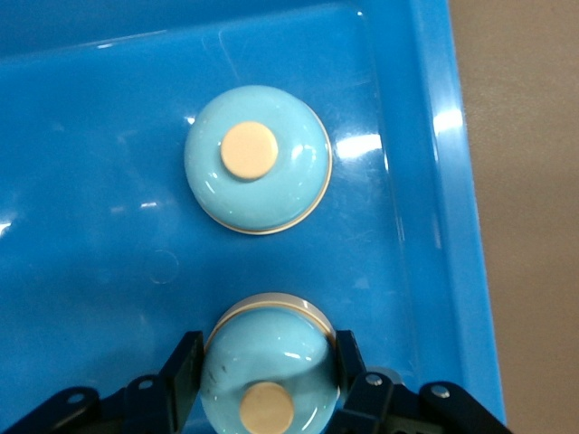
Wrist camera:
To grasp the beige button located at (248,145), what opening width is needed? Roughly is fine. ~20 mm
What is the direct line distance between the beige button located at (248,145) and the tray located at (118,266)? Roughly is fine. ~95 mm
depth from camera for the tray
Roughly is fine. ~168 mm
